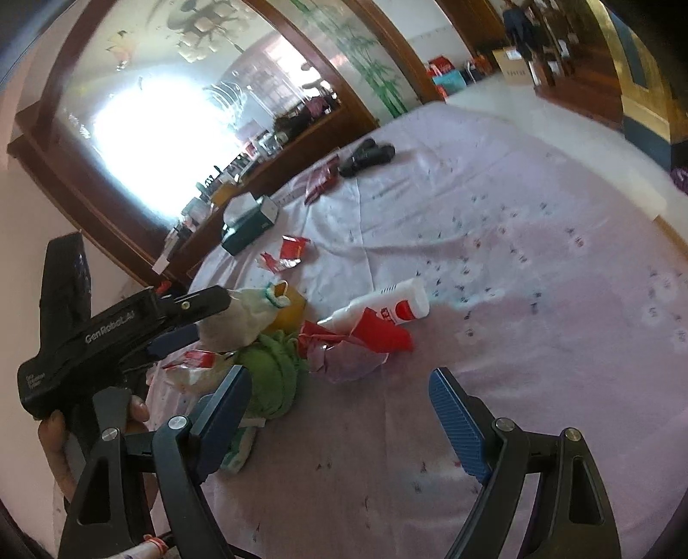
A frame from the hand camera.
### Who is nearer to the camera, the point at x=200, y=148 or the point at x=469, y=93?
point at x=200, y=148

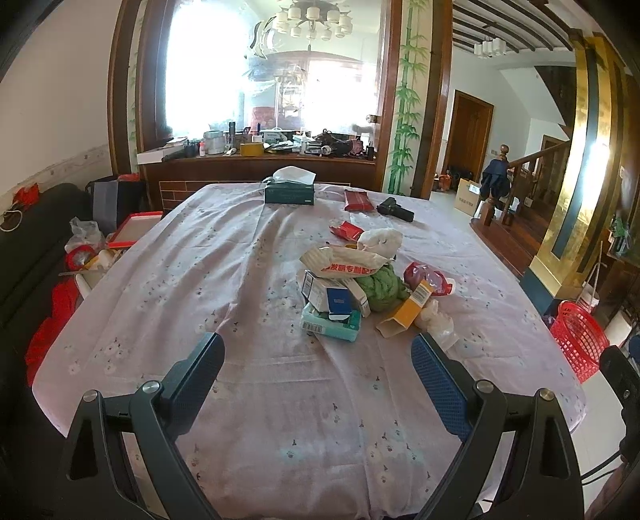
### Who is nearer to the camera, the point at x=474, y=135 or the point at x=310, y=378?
point at x=310, y=378

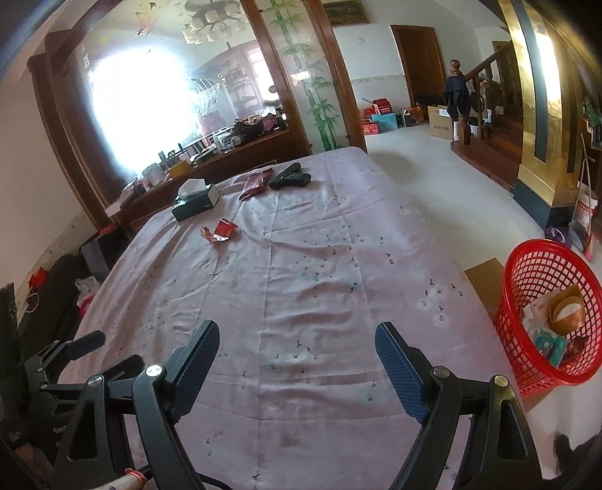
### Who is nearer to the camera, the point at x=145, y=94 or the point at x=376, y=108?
point at x=145, y=94

